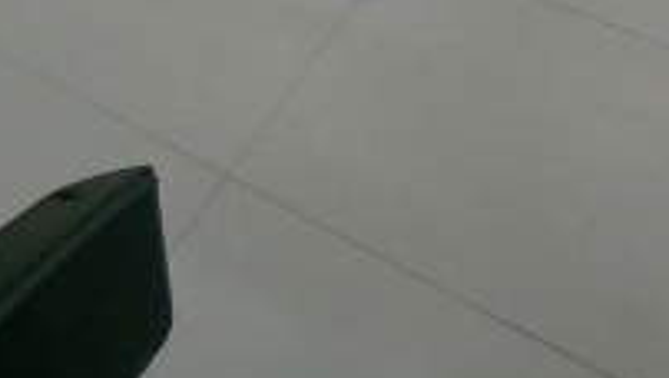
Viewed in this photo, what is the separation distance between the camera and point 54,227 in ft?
0.265

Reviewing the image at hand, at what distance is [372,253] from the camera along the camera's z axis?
7.43 inches

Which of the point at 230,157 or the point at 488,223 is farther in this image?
the point at 230,157

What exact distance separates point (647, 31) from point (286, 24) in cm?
10.9

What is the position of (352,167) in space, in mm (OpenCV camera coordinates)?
(6, -6, 200)

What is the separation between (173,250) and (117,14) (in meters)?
0.084

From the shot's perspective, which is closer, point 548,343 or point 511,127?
point 548,343

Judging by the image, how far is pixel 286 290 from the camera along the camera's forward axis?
190 millimetres

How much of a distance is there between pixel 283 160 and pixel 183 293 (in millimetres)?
43

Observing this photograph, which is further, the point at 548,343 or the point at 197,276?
the point at 197,276

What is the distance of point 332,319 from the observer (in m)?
0.184

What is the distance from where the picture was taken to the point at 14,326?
0.069m

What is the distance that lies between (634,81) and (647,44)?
0.044 feet

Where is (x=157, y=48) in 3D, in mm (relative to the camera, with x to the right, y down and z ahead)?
(-53, -43, 230)

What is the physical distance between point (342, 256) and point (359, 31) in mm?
71

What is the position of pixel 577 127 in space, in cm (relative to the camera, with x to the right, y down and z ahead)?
(6.7, -1.7, 19.1)

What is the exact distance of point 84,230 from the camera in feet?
0.262

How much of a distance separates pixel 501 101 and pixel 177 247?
0.318 feet

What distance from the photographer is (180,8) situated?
23.5 centimetres

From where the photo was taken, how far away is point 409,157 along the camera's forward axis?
0.198 m

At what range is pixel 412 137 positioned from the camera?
200 mm
